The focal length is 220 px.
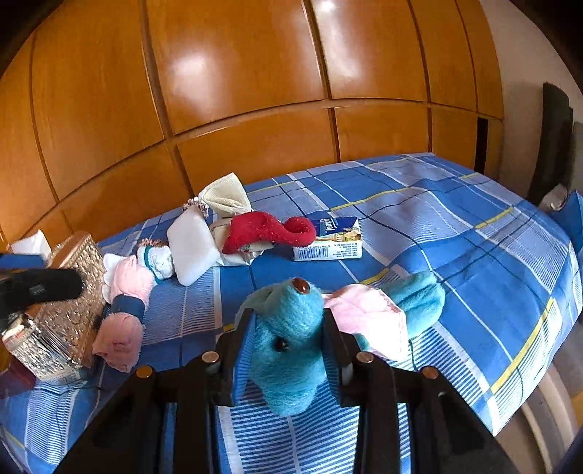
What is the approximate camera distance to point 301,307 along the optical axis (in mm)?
102

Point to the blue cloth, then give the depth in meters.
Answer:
(474, 255), 0.193 meters

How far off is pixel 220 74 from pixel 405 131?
550 mm

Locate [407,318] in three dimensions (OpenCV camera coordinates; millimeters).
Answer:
(82, 44, 132)

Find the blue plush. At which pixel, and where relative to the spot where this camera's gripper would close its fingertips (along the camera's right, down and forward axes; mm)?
[292, 328], offset (1, -1, -29)

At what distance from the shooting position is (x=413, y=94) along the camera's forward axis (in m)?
0.482

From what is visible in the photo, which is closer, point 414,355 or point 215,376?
point 215,376

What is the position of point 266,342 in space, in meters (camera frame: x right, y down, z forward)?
(-0.010, 0.044, 0.103)

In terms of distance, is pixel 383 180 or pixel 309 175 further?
pixel 309 175

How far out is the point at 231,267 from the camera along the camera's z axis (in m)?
0.259

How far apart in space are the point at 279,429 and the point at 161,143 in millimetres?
545

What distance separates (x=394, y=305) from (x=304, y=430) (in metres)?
0.099

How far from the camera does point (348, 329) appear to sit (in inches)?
4.81

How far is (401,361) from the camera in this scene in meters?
0.127

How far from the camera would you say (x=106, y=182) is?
396 millimetres

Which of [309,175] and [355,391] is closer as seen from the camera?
[355,391]

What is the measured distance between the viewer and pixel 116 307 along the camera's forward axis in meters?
0.176

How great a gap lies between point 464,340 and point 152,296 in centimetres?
32.4

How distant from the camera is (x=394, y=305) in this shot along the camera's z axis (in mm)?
133
